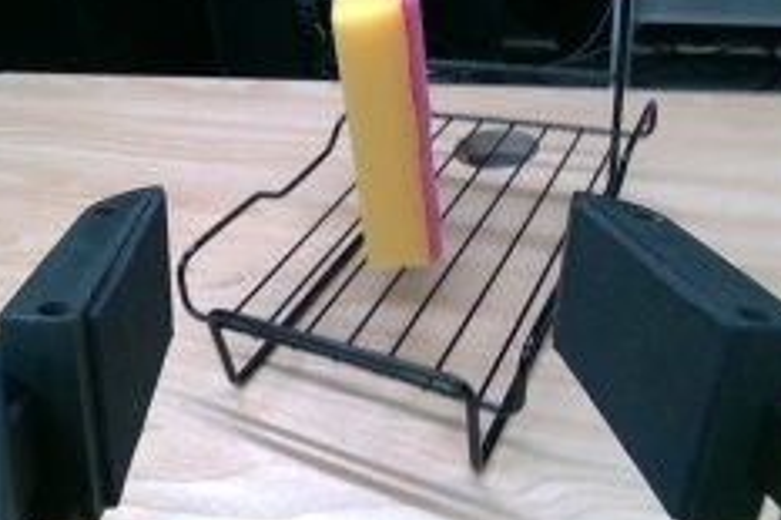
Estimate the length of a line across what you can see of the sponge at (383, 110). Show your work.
Actual size: about 2.9 cm
Opposite edges: (348, 114), (428, 106)
Size in the image = sqrt((428 - 348)^2 + (114 - 106)^2) = 80 px
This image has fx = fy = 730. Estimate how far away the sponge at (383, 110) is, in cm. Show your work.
Distance = focal length * actual size / size in the image = 730 * 2.9 / 80 = 26.5 cm
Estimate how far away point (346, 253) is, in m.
0.37
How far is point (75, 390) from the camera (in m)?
0.07
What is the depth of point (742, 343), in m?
0.07
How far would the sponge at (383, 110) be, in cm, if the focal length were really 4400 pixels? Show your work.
Distance = focal length * actual size / size in the image = 4400 * 2.9 / 80 = 159.5 cm
